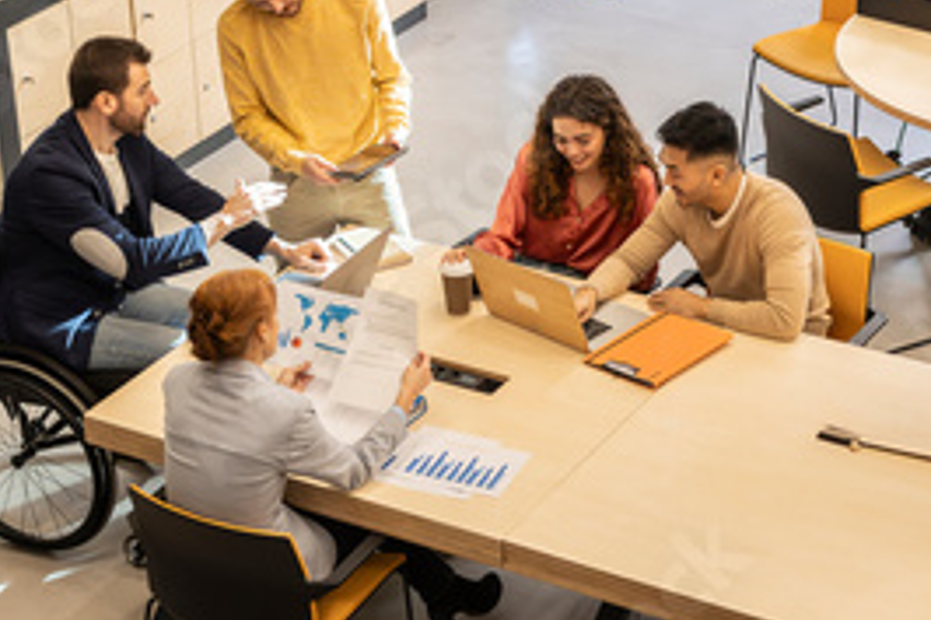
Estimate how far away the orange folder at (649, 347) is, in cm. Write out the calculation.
Edges: (585, 362), (731, 334)
Real size ~ 35.3 cm
Size in pixels = sqrt((731 - 585)**2 + (362 - 334)**2) = 149 px
Focal length ~ 1950 px
Distance = focal length * real size / size in pixels = 1950 * 35.3 / 149 = 462.0 cm
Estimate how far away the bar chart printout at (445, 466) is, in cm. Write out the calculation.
Edges: (395, 451), (515, 477)
Real size ~ 27.1 cm
Size in pixels = sqrt((515 - 395)**2 + (477 - 451)**2) = 123 px
Distance = focal length * real size / size in pixels = 1950 * 27.1 / 123 = 429.6 cm
